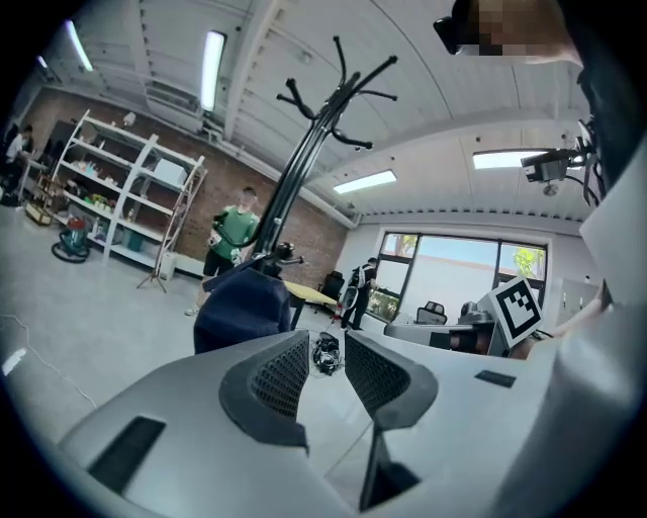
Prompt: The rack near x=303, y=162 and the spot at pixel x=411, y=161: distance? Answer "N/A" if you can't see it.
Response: about 2.27 m

